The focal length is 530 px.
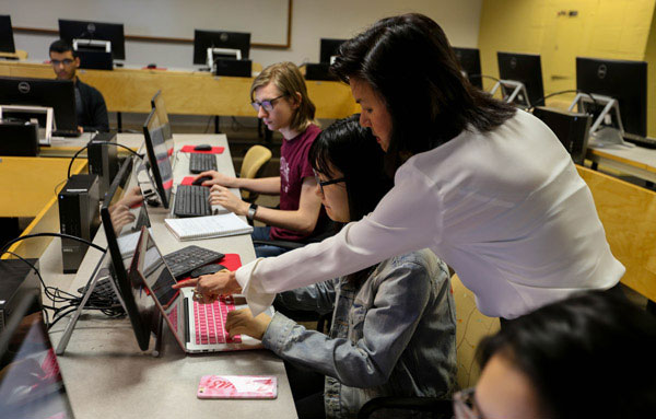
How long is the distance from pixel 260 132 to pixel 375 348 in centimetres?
598

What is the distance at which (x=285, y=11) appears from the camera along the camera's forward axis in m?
7.05

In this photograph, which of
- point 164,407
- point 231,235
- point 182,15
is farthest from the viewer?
point 182,15

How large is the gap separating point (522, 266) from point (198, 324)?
0.78 m

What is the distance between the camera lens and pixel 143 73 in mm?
4949

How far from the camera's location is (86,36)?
536 centimetres

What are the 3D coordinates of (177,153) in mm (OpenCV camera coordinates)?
(-920, -341, 3213)

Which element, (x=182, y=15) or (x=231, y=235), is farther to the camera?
(x=182, y=15)

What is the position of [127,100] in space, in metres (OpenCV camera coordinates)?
(-1.90, -1.04, 4.98)

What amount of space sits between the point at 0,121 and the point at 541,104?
375cm

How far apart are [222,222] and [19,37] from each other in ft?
19.6

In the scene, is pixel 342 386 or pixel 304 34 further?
pixel 304 34

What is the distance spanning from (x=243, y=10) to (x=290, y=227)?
5.55 metres

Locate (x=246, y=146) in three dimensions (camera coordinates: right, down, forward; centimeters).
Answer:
(-96, -75, 619)

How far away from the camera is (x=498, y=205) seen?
3.36 ft

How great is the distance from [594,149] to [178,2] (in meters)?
5.54

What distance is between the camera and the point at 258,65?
6289 millimetres

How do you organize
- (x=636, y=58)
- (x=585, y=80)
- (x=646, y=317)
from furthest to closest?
(x=636, y=58)
(x=585, y=80)
(x=646, y=317)

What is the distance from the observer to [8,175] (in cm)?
247

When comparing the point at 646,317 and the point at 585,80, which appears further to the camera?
the point at 585,80

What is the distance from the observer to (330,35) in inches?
287

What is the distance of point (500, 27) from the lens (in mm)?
7121

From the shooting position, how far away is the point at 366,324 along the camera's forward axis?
118 centimetres
